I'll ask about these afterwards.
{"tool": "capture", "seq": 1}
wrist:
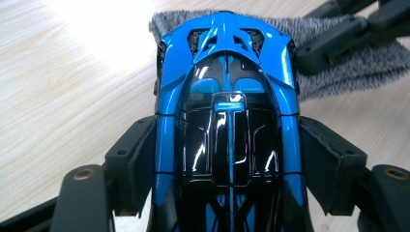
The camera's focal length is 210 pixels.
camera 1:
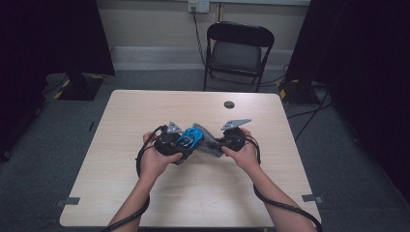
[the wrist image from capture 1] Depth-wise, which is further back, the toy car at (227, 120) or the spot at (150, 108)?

spot at (150, 108)

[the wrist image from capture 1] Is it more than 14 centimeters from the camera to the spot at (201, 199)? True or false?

false

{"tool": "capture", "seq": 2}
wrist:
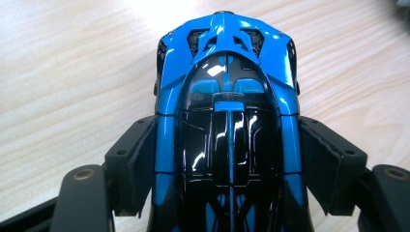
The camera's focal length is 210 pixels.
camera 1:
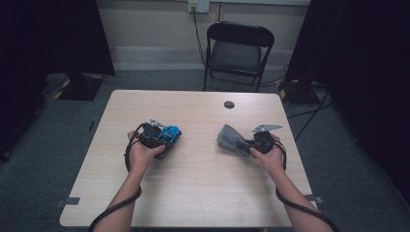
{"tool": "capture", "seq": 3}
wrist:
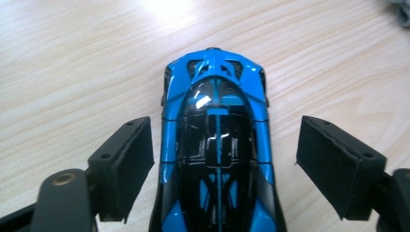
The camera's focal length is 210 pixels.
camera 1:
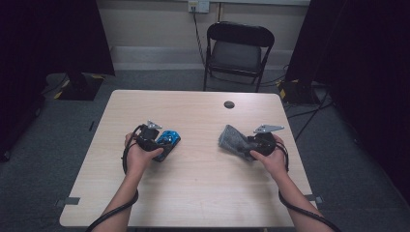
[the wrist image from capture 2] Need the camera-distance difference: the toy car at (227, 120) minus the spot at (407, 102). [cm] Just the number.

-7.3

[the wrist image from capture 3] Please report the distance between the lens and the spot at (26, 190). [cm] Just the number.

12.8

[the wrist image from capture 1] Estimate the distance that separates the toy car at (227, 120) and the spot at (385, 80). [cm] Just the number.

11.7

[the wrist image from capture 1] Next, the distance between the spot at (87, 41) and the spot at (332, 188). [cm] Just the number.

28.0

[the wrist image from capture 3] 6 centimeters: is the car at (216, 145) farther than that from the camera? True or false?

true

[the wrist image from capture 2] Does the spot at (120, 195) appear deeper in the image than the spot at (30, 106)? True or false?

false

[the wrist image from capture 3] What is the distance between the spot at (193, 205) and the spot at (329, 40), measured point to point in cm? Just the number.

18.3

